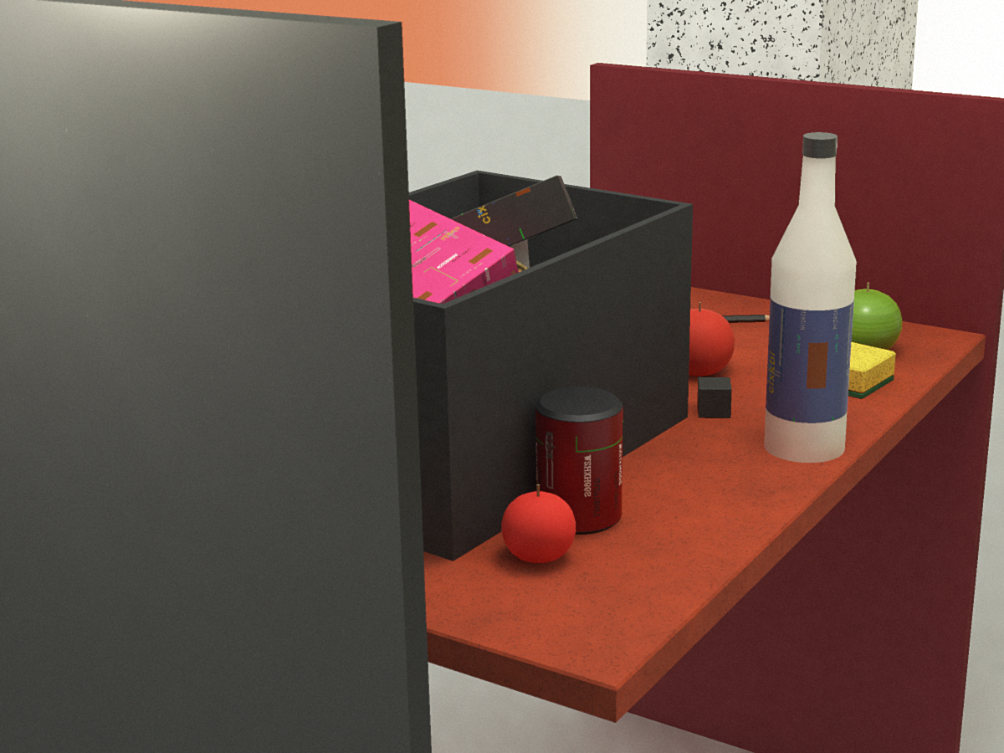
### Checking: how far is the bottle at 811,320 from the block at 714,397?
0.6ft.

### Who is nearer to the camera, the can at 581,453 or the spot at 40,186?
The spot at 40,186.

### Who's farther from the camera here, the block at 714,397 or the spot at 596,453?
The block at 714,397.

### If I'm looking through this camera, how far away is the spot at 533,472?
4.6ft.

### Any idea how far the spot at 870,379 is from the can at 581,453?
1.5ft.

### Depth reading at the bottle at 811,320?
4.7ft.

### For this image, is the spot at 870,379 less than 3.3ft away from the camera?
Nope.

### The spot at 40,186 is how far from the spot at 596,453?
1.9ft.

